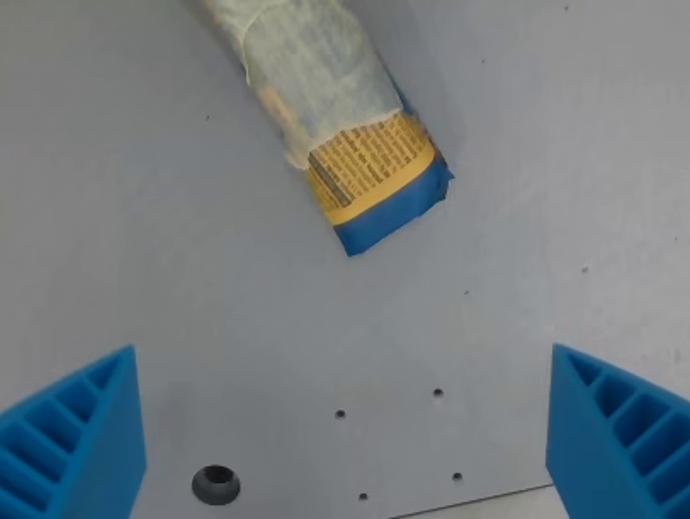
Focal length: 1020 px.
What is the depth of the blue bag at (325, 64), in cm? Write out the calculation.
True size ≈ 3.7 cm
Endpoints: (261, 102), (369, 40)
Size in the image = √((369 − 261)² + (102 − 40)²) = 125 px
Distance from the camera = focal length × true size / size in the image = 1020 × 3.7 / 125 = 30.2 cm
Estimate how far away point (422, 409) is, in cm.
37.3
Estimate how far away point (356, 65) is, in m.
0.29
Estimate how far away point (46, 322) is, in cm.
35.6
